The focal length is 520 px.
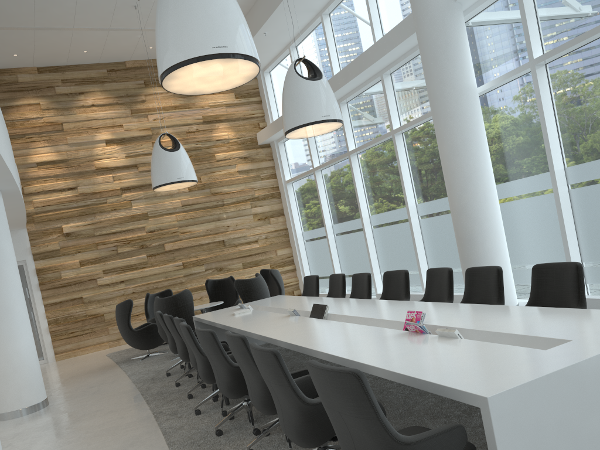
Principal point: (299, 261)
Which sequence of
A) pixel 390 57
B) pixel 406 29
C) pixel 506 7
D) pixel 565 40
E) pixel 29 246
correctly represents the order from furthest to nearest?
pixel 29 246, pixel 390 57, pixel 406 29, pixel 506 7, pixel 565 40

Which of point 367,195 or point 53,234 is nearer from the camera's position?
point 367,195

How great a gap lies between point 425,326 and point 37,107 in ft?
37.7

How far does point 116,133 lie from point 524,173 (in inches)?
368

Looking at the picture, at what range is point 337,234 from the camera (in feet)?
40.1

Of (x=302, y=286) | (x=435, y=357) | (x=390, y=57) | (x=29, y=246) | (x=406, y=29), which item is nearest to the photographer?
(x=435, y=357)

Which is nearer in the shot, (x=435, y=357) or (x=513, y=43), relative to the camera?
(x=435, y=357)

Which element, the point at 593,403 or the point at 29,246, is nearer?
the point at 593,403

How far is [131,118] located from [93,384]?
7027mm

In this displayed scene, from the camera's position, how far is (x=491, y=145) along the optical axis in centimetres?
761

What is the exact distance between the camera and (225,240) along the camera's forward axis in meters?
13.3

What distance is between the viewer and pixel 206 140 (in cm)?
1321

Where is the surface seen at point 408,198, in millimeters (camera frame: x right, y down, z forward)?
(1976, -1129, 9449)

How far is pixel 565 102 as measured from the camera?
637cm

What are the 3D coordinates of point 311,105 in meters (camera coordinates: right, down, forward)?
(0.16, -2.13, 7.10)

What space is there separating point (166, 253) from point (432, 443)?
1129cm

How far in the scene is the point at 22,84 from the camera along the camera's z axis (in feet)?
38.7

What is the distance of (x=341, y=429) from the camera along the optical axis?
8.13 ft

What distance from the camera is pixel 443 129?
23.4 feet

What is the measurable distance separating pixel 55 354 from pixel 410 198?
339 inches

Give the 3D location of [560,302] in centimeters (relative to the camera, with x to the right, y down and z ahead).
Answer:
(207, 33, 412)

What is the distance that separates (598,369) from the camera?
2.47 m

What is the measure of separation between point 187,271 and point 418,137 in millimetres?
6683
